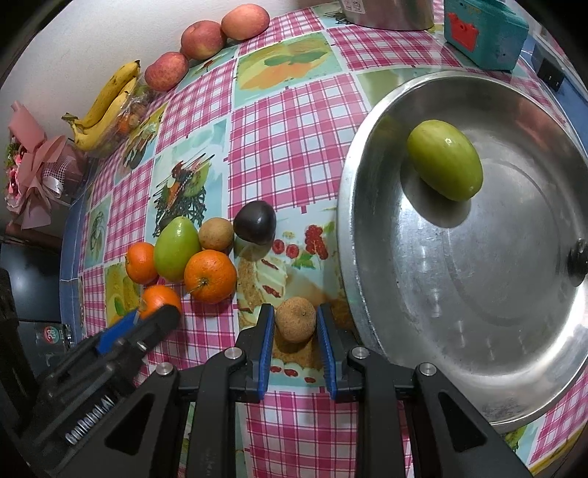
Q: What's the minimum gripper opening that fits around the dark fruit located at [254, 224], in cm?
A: 2.6
